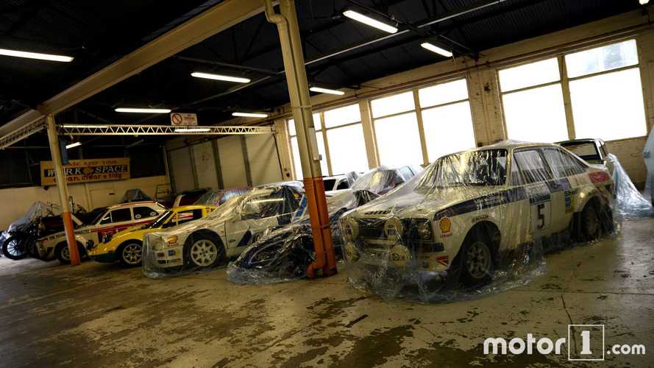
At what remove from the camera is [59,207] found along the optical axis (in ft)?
50.5

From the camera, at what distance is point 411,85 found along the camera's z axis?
14.8 m

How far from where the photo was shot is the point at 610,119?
1188cm

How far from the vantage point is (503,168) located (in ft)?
15.8

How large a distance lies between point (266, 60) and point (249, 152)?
7613mm

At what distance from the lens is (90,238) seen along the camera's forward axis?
38.1 ft

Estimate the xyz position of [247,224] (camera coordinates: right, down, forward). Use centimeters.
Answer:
(-149, 76, 764)

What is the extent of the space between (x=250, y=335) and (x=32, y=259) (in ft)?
48.1

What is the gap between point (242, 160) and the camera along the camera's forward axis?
68.2ft

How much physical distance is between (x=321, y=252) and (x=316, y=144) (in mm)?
1654

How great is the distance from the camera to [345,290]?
5125 mm

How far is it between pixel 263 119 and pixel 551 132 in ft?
40.1

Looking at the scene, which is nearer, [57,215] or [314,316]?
[314,316]

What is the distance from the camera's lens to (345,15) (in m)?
8.22

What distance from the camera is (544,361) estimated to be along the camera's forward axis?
277 cm

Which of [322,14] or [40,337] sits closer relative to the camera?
[40,337]

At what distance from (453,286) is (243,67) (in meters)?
9.74

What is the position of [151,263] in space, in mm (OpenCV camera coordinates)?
(-3332, 1505, 7766)

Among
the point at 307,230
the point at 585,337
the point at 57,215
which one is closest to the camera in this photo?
the point at 585,337

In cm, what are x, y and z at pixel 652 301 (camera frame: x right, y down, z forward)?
(272, 98, 342)

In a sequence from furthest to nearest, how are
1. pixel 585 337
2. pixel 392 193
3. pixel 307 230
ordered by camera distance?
pixel 307 230
pixel 392 193
pixel 585 337

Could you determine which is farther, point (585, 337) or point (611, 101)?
point (611, 101)

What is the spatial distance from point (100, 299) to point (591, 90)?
1352cm
